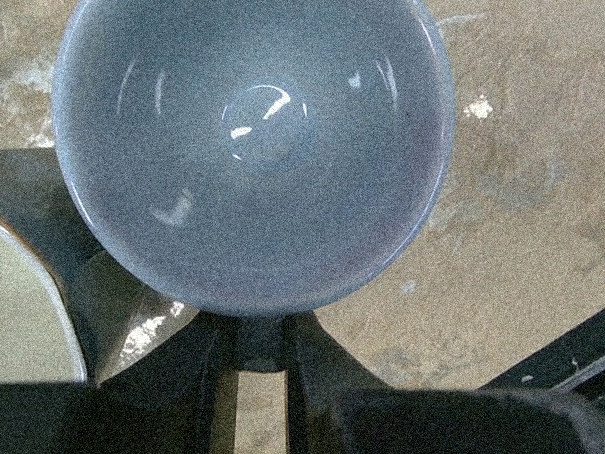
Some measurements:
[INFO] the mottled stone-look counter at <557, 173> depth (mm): 212
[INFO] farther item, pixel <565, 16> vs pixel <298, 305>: pixel <565, 16>
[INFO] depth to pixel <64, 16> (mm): 176
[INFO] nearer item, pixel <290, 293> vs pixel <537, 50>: pixel <290, 293>
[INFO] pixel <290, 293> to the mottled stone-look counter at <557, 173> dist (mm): 165
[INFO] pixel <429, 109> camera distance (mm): 100
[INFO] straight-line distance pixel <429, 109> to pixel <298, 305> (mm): 54
